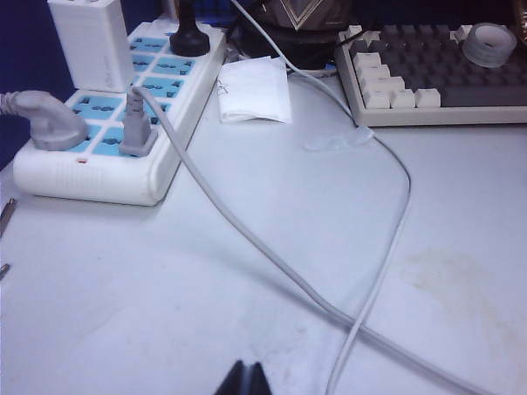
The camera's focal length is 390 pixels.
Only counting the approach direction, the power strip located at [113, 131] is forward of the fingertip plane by 0.221 meters.
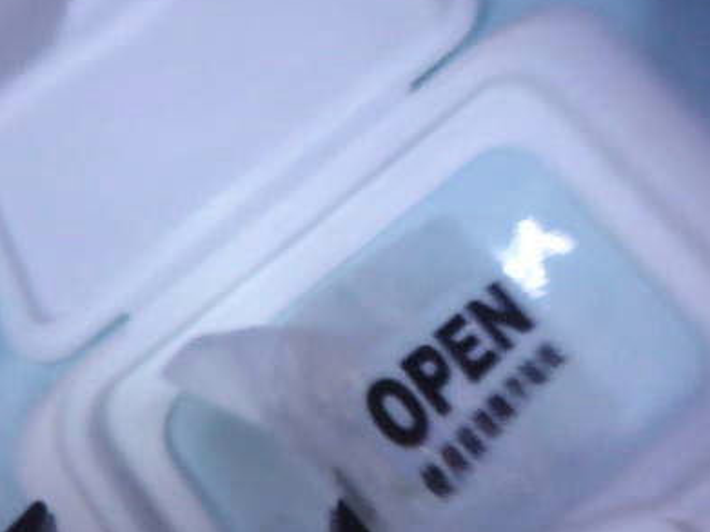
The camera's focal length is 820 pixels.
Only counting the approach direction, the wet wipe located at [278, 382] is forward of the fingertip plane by 0.035 meters.
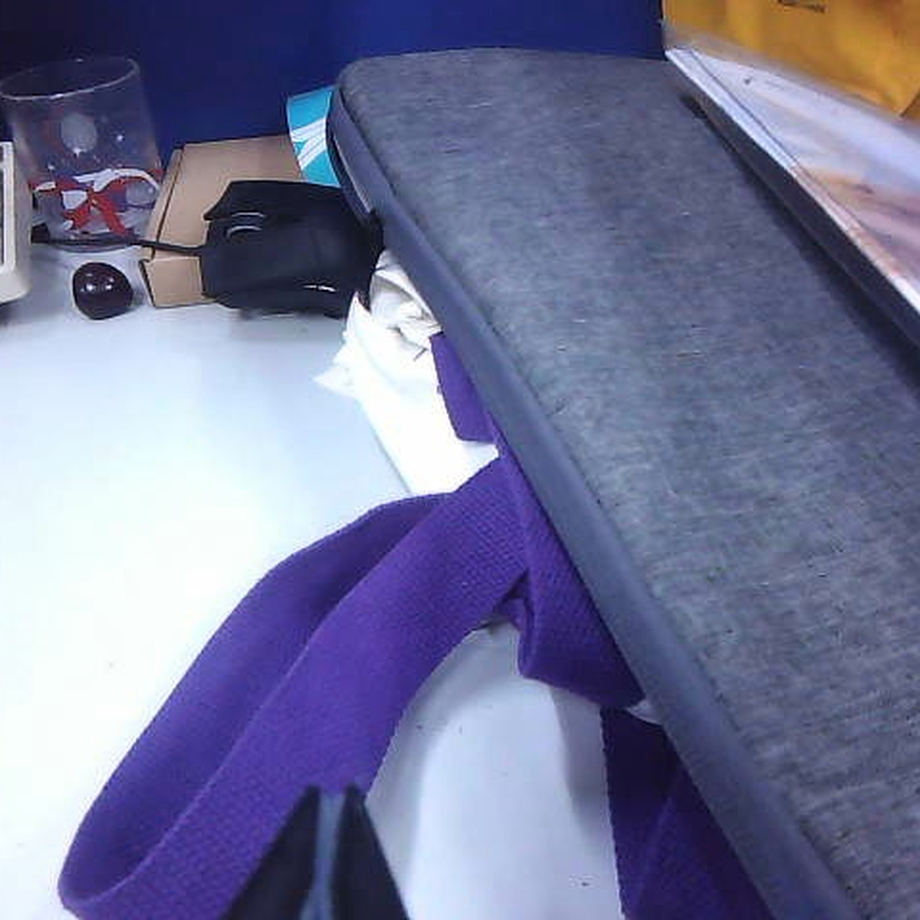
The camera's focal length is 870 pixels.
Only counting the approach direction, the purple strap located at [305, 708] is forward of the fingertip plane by 0.082 meters.
